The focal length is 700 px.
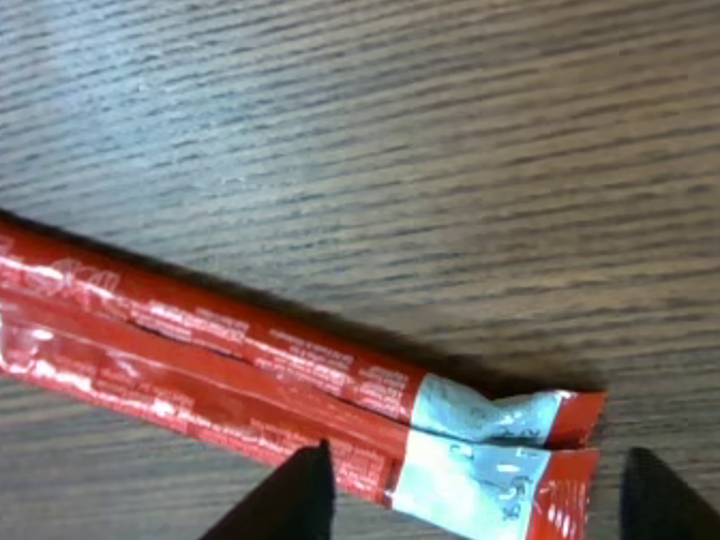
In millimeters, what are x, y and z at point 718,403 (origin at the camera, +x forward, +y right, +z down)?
(115, 63, 24)

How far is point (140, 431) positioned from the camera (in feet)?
0.510

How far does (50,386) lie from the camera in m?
0.156

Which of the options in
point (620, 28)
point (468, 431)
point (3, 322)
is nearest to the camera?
point (620, 28)

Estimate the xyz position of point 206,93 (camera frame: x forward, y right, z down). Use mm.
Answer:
(131, -27, -32)

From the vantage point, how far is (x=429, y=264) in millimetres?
125

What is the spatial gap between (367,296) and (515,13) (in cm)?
5.7

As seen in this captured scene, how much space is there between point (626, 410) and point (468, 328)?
3.2 centimetres

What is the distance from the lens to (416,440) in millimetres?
132

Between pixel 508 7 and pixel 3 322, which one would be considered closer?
pixel 508 7

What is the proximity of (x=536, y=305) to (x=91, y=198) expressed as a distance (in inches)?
3.49

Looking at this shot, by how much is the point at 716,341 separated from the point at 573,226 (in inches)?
1.25

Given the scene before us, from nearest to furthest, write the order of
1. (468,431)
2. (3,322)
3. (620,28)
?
(620,28), (468,431), (3,322)

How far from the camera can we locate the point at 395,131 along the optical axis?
12.2 centimetres

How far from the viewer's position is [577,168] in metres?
0.113

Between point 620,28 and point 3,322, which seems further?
point 3,322

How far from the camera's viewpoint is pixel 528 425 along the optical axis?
0.125 metres

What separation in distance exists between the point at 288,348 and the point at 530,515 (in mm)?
55

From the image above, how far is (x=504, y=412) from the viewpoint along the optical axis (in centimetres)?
12.6

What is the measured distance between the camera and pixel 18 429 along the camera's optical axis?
165 mm

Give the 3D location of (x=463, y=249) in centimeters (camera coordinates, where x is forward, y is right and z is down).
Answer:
(12.3, 1.9, -0.4)

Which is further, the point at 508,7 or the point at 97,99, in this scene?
the point at 97,99

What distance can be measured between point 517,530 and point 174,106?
10.2 cm
